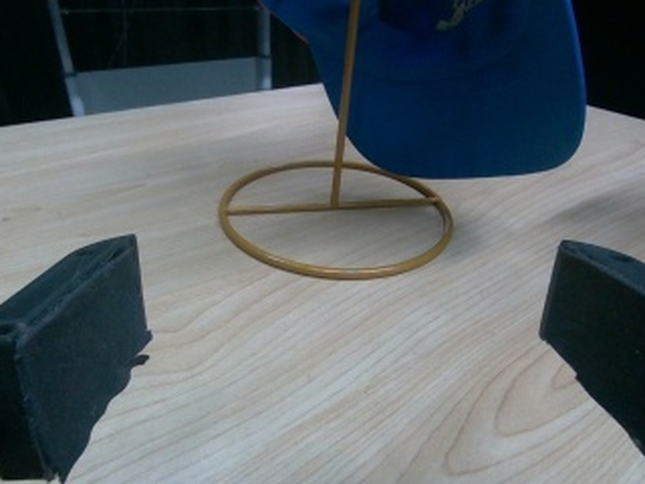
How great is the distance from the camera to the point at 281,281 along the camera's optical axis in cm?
24.0

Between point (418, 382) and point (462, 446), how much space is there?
0.102 ft

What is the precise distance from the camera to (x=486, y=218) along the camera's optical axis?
314mm

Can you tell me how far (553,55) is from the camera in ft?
0.705

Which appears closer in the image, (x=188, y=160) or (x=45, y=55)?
(x=188, y=160)

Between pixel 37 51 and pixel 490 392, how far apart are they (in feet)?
5.758

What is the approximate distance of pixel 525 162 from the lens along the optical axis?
0.850ft

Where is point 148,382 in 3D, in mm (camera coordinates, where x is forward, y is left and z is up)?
(177, 72, -58)

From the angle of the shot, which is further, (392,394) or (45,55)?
(45,55)

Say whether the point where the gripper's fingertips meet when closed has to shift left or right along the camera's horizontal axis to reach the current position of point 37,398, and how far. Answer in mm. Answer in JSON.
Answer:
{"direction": "left", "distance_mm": 44}

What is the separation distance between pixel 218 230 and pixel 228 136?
178 millimetres

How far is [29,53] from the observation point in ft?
4.611

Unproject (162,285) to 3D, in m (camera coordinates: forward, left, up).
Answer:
(0.231, 0.086, -0.023)

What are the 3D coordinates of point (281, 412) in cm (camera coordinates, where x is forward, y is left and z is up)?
(17.0, 1.6, -6.7)

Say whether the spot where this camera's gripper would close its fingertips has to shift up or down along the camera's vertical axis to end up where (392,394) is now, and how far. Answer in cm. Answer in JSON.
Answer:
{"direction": "down", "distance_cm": 5.5}

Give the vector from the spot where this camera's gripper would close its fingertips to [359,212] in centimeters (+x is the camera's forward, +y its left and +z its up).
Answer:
(19.6, -2.1, 2.8)

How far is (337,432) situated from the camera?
16.4 centimetres

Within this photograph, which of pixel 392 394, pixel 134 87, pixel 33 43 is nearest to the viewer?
pixel 392 394

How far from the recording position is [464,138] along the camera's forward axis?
267mm

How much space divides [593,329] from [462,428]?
0.104 metres

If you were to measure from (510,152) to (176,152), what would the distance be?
0.893ft

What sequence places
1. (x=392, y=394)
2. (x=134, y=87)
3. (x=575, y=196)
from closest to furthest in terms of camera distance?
(x=392, y=394), (x=575, y=196), (x=134, y=87)

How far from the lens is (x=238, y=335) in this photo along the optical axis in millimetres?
203

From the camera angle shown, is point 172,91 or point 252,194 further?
point 172,91

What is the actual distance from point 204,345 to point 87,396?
0.128 metres

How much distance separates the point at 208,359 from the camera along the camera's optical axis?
0.190 metres

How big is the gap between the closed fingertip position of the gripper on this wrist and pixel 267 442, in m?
0.084
